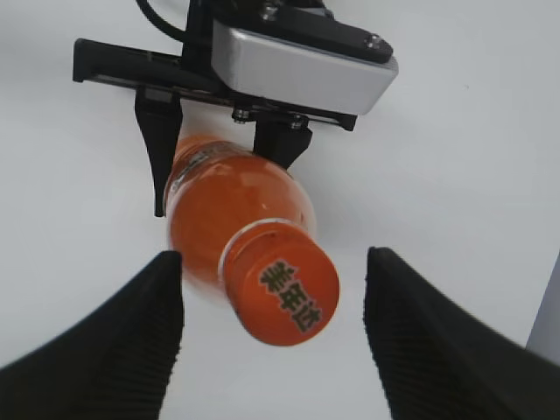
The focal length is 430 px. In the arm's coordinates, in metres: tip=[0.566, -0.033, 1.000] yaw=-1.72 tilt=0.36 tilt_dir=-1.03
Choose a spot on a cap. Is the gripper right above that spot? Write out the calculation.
Cap: pixel (284, 293)
Spot straight below the gripper: (277, 283)
Error right in the picture: about 0.000 m
Error up in the picture: about 0.000 m
Picture right, in the arm's axes = (cos(yaw), sin(yaw)) = (cos(-1.72), sin(-1.72)) = (-0.149, -0.989)
Picture up, in the arm's axes = (-sin(yaw), cos(yaw)) = (0.989, -0.149)
Move = error right * picture right + error up * picture up = 0.000 * (-0.149, -0.989) + 0.000 * (0.989, -0.149) = (0.000, 0.000) m
New position = tip + move = (0.566, -0.033) + (0.000, 0.000) = (0.566, -0.033) m
Length of the move = sqrt(0.000^2 + 0.000^2) = 0.000 m
Lined up (within 0.02 m)? 0.000 < 0.02, so yes
